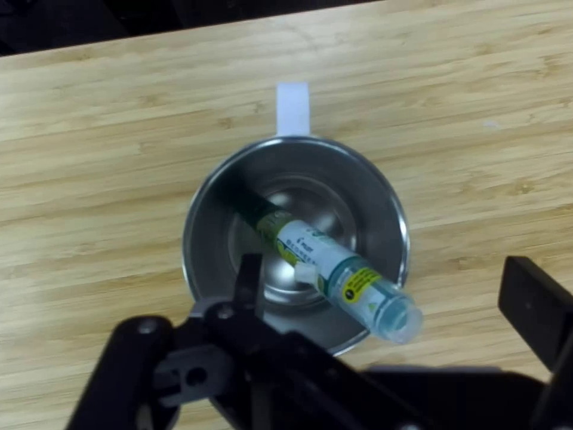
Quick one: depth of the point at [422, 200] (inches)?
10.3 in.
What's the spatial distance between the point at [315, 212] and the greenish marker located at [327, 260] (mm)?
78 mm.
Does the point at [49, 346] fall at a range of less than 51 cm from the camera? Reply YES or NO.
YES.
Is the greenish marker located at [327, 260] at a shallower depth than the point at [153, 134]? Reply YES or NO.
YES.
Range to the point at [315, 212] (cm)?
24.5 cm.
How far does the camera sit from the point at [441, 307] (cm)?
26.0 cm.
